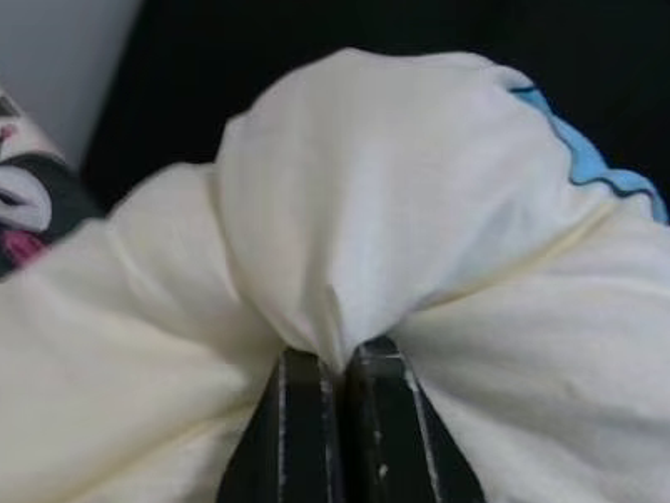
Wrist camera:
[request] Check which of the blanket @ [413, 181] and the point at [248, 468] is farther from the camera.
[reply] blanket @ [413, 181]
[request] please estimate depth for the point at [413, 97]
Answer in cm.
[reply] 13.4
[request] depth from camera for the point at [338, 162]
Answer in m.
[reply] 0.123
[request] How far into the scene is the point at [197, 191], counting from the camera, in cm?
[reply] 14.3
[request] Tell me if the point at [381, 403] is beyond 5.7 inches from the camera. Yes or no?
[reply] No
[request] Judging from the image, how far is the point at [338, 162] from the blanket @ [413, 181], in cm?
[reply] 1.4
